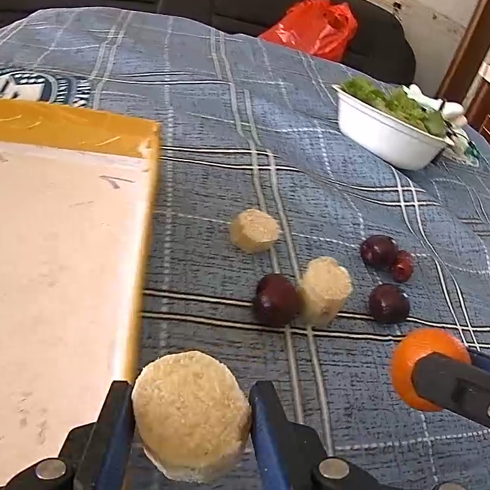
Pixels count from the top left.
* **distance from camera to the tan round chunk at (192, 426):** 11cm
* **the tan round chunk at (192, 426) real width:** 3cm
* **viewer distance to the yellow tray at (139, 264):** 19cm
